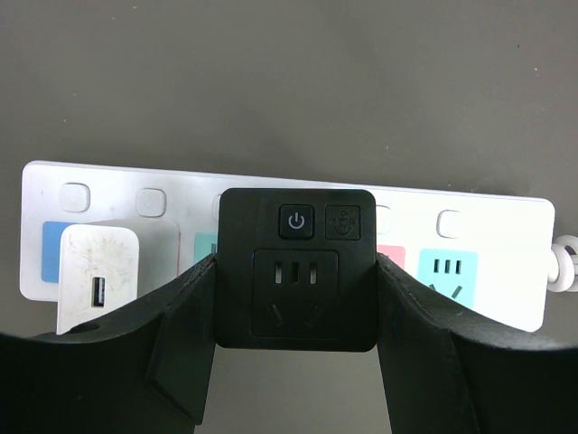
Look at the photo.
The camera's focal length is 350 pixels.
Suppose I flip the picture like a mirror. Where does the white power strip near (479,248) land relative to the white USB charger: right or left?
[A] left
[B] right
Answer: A
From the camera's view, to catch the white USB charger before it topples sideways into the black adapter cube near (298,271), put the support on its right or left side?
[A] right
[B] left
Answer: A
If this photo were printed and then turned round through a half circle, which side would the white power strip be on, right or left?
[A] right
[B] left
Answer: B
